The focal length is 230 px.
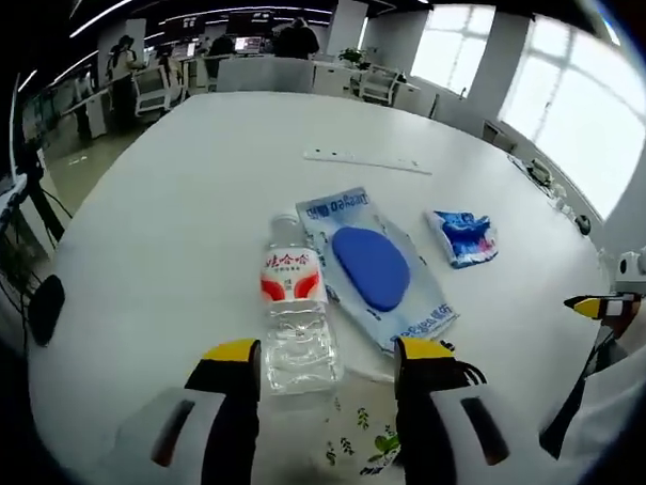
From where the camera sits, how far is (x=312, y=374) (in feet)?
0.454

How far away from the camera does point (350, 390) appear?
0.163 metres

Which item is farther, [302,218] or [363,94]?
[363,94]

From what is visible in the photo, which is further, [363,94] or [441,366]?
[363,94]

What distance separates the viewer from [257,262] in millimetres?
235

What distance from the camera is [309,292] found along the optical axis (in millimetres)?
161

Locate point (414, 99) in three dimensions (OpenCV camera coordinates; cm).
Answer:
(133.3, -209.0, 262.9)

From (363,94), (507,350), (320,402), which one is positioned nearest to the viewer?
(320,402)

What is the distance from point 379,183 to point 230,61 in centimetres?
90.0

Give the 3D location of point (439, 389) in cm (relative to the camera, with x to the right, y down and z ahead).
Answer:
(3.7, 4.7, 5.3)

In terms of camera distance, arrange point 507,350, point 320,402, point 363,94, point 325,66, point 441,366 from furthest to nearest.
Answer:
point 363,94 → point 325,66 → point 507,350 → point 320,402 → point 441,366

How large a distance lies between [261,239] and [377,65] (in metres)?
3.310

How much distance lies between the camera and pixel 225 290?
0.677 ft

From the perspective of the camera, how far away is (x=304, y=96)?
0.748 meters

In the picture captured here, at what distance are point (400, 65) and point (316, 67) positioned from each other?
2420 millimetres

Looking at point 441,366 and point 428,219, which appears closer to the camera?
point 441,366

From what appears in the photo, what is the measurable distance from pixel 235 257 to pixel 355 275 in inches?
5.10

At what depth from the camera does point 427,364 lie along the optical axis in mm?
69

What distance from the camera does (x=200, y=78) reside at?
2.954 meters

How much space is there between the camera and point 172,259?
21.5 cm

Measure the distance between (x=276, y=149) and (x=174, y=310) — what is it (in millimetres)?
339

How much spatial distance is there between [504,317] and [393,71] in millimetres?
3409

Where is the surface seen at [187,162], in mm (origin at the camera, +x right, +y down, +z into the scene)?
(-249, -145, 342)
